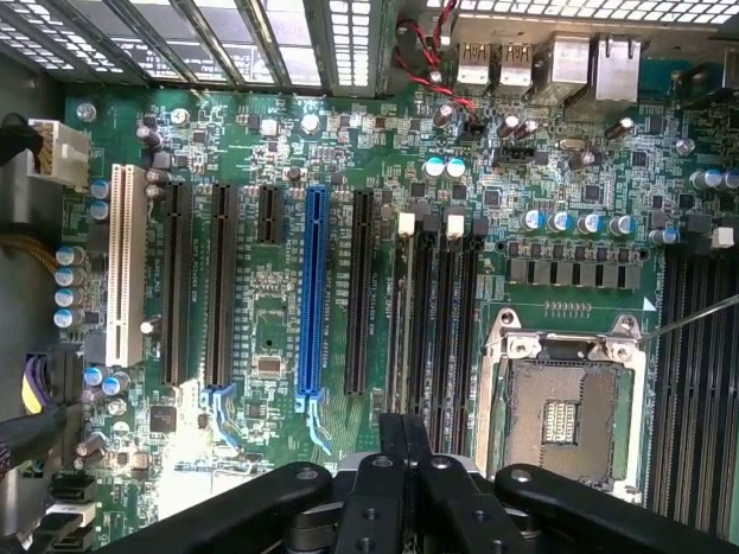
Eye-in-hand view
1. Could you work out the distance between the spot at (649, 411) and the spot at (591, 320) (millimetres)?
About 51 millimetres, straight-line.
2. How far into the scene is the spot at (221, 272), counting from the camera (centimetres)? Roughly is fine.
That's 21 centimetres.
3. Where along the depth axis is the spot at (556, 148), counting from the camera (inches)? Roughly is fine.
The depth is 8 inches.
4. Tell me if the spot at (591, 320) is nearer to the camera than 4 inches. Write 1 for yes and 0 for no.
0
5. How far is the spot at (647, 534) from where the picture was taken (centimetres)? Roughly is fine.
The depth is 8 centimetres.
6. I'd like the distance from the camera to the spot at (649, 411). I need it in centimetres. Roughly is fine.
It's 22 centimetres away.
